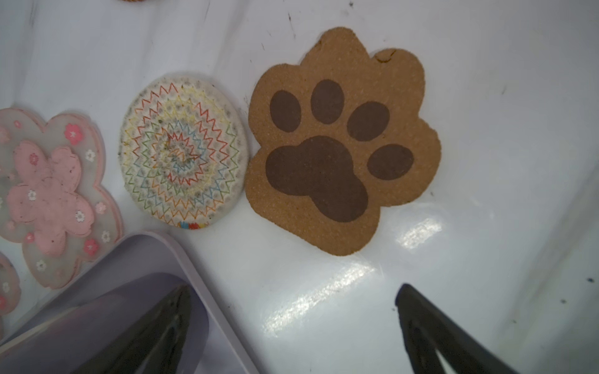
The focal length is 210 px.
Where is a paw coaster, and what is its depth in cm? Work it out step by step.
Pixel: (348, 156)
Opposite edges: (254, 89), (427, 185)
Apparent size = √((427 - 254)² + (185 - 89)²) = 198 px
Actual size ≈ 12.4 cm
Distance from the camera = focal length × actual size / apparent size = 210 × 12.4 / 198 = 13.2 cm
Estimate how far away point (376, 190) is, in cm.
13.3
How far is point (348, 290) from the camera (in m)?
0.143
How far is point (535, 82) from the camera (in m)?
0.112
